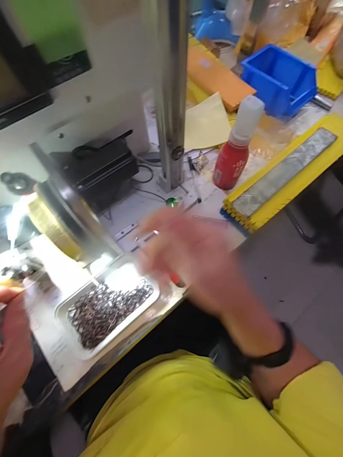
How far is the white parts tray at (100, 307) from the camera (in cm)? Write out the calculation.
Opposite edges: (74, 352), (152, 281)
True span ≈ 18.8 cm
Span in the image = √((152 − 74)² + (352 − 281)²) = 105 px
Focal length ≈ 200 px
Depth = focal length × true span / span in the image = 200 × 18.8 / 105 = 35.8 cm
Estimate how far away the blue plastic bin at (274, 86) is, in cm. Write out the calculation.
Opposite edges: (255, 52), (298, 112)
True span ≈ 19.1 cm
Span in the image = √((298 − 255)² + (112 − 52)²) = 74 px
Depth = focal length × true span / span in the image = 200 × 19.1 / 74 = 51.6 cm
